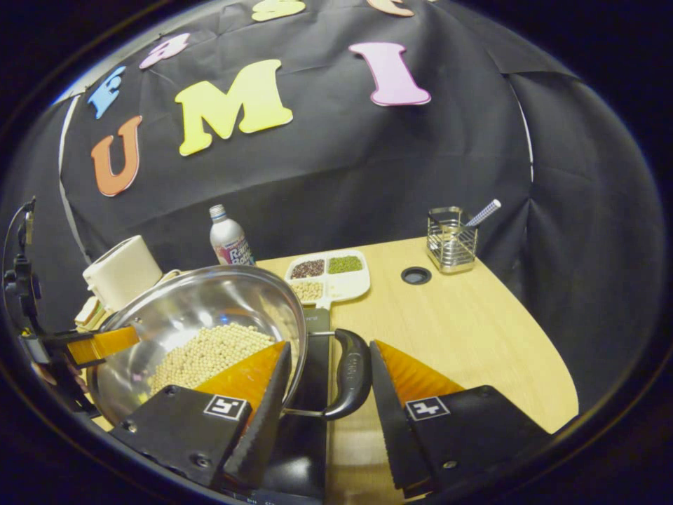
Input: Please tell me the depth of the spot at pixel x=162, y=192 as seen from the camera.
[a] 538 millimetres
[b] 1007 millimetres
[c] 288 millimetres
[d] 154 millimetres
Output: [a]
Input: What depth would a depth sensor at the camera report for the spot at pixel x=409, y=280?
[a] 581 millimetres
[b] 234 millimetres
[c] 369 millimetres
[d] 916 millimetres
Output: [c]
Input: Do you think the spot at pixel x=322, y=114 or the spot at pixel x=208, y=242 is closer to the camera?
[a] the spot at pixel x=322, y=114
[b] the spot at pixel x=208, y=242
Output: [a]
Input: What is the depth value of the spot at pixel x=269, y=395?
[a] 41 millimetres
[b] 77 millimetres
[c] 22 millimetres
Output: [b]
